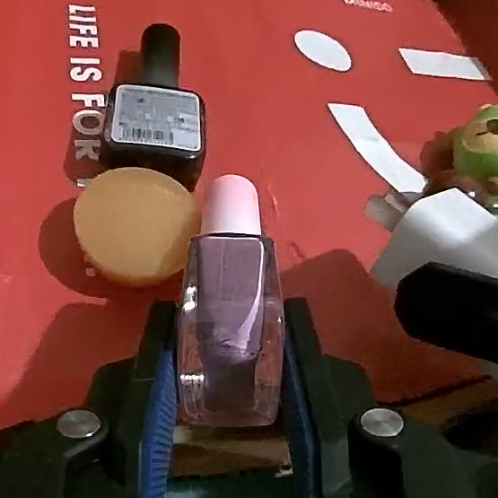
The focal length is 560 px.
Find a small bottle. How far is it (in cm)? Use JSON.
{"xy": [232, 325], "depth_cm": 10.1}
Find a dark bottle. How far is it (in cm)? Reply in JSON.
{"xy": [152, 118], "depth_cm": 18.0}
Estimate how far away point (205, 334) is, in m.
0.10
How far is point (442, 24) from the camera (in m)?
0.34
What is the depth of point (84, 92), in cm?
20.9
